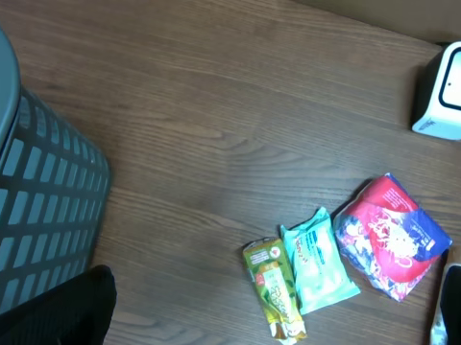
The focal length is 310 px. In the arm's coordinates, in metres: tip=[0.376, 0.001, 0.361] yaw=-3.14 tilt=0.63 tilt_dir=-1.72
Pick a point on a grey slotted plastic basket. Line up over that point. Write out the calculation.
Grey slotted plastic basket: pixel (36, 167)
Going straight down, the gripper lands at: (244, 238)
Gap right in the image ≈ -0.173 m
Gap up in the image ≈ 0.061 m
Image right, in the arm's axes = (cos(yaw), sin(yaw)) = (cos(-3.14), sin(-3.14)) = (-1.000, -0.002)
Image up, in the arm's axes = (-sin(yaw), cos(yaw)) = (0.002, -1.000)
Move = gap right × image right + gap up × image up = -0.173 × (-1.000, -0.002) + 0.061 × (0.002, -1.000) = (0.173, -0.061) m
Target = tip + move = (0.376, 0.001) + (0.173, -0.061) = (0.549, -0.060) m
Length of the move = √(0.173² + (-0.061)²) = 0.183 m
Lined up to begin with (within 0.02 m)? 0.183 ≥ 0.02, so no
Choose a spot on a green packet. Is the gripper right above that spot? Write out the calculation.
Green packet: pixel (264, 252)
Going straight down, the gripper lands at: (244, 238)
Gap right in the image ≈ 0.025 m
Gap up in the image ≈ -0.016 m
Image right, in the arm's axes = (cos(yaw), sin(yaw)) = (cos(-3.14), sin(-3.14)) = (-1.000, -0.002)
Image up, in the arm's axes = (-sin(yaw), cos(yaw)) = (0.002, -1.000)
Move = gap right × image right + gap up × image up = 0.025 × (-1.000, -0.002) + (-0.016) × (0.002, -1.000) = (-0.025, 0.016) m
Target = tip + move = (0.376, 0.001) + (-0.025, 0.016) = (0.351, 0.017) m
Length of the move = √((-0.025)² + 0.016²) = 0.030 m
Lined up (within 0.02 m)? 0.030 ≥ 0.02, so no
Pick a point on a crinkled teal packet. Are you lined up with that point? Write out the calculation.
Crinkled teal packet: pixel (326, 287)
Going straight down, the gripper lands at: (244, 238)
Gap right in the image ≈ 0.113 m
Gap up in the image ≈ -0.064 m
Image right, in the arm's axes = (cos(yaw), sin(yaw)) = (cos(-3.14), sin(-3.14)) = (-1.000, -0.002)
Image up, in the arm's axes = (-sin(yaw), cos(yaw)) = (0.002, -1.000)
Move = gap right × image right + gap up × image up = 0.113 × (-1.000, -0.002) + (-0.064) × (0.002, -1.000) = (-0.113, 0.064) m
Target = tip + move = (0.376, 0.001) + (-0.113, 0.064) = (0.263, 0.065) m
Length of the move = √((-0.113)² + 0.064²) = 0.130 m
Lined up (within 0.02 m)? 0.130 ≥ 0.02, so no
